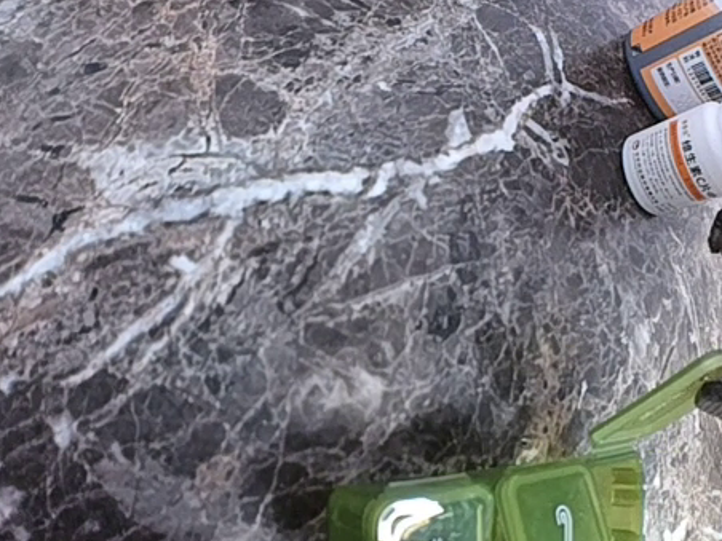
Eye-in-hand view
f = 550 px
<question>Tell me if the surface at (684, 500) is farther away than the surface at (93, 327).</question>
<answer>Yes</answer>
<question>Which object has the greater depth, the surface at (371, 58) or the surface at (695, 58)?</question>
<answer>The surface at (695, 58)</answer>
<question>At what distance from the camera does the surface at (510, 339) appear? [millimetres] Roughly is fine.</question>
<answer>Approx. 140 millimetres</answer>
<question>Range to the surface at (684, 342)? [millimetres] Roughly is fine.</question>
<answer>Approx. 185 millimetres</answer>
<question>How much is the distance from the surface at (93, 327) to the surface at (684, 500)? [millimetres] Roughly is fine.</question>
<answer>Approx. 205 millimetres</answer>
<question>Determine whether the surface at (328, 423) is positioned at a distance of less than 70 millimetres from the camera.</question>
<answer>No</answer>
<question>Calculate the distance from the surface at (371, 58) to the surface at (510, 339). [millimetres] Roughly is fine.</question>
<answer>Approx. 82 millimetres</answer>
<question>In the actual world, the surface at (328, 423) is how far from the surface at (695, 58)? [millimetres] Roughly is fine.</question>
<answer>Approx. 190 millimetres</answer>
